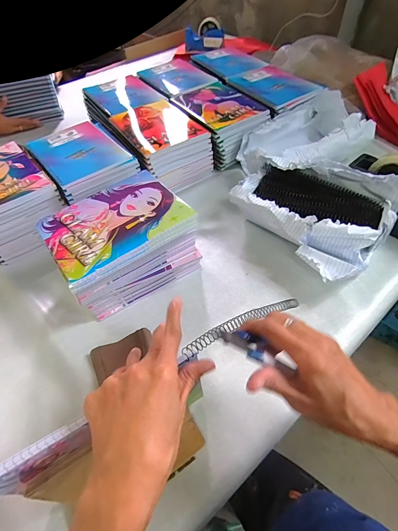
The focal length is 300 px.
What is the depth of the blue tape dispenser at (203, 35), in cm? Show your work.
Opposite edges: (185, 34), (224, 34)
True size ≈ 15.9 cm
Size in pixels = 224 - 185 = 39 px
Distance = focal length × true size / size in pixels = 300 × 15.9 / 39 = 122.3 cm
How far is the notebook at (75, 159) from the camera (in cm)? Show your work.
Opposite edges: (26, 145), (138, 166)
True size ≈ 23.7 cm
Size in pixels = √((138 - 26)² + (166 - 145)²) = 114 px
Distance = focal length × true size / size in pixels = 300 × 23.7 / 114 = 62.4 cm
